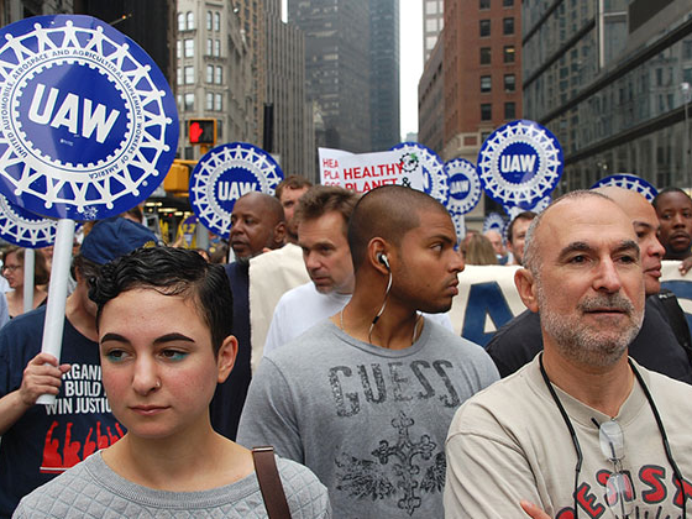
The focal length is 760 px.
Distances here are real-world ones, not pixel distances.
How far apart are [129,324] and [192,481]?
0.40 metres

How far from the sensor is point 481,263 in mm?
7902

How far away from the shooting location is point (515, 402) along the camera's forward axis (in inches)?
79.5

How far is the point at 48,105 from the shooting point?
2.87 metres

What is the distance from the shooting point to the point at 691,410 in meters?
2.02

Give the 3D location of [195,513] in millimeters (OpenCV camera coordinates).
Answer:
(-345, 584, 1763)

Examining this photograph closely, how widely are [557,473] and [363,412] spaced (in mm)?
731

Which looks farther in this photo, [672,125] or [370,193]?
[672,125]

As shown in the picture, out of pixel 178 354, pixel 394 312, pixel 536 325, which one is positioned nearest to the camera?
pixel 178 354

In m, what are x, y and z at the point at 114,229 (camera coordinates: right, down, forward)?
(-0.96, -0.13, 3.18)

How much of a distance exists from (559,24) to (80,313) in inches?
2116

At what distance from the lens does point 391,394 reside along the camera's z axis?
2511 mm

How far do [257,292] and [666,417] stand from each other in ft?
10.4

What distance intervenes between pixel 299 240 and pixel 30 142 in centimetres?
140

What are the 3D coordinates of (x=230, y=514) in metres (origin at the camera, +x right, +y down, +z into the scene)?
(-0.27, 0.59, 1.77)

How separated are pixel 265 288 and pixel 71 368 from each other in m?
2.11

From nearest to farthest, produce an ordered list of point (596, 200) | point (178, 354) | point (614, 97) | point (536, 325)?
point (178, 354), point (596, 200), point (536, 325), point (614, 97)

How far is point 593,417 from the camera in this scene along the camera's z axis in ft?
6.56

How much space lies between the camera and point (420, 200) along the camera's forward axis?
2831 millimetres

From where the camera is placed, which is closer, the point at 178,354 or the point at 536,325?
the point at 178,354

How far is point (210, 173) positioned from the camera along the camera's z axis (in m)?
8.25

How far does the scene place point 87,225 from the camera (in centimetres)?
526

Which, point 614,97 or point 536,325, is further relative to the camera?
point 614,97
